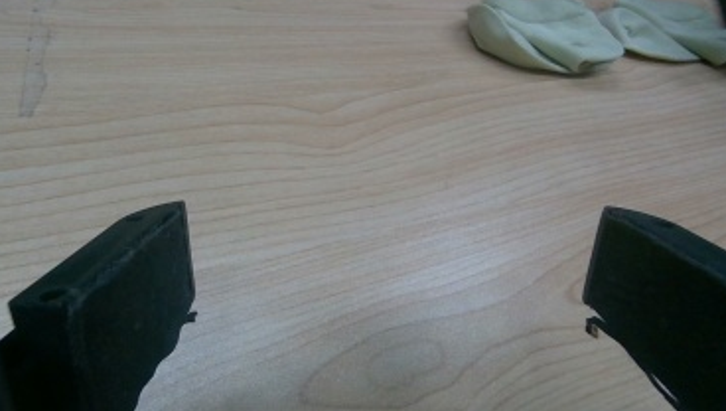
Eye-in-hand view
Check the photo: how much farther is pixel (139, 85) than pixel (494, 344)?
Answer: 5.9 cm.
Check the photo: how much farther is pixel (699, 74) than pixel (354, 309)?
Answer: 16.4 cm.
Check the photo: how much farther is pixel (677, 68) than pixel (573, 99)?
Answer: 5.4 cm.
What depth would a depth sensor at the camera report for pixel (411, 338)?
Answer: 13.1 cm.
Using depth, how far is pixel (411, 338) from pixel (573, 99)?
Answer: 18.6 cm.
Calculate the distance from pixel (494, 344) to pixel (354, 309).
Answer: 4.5 cm.
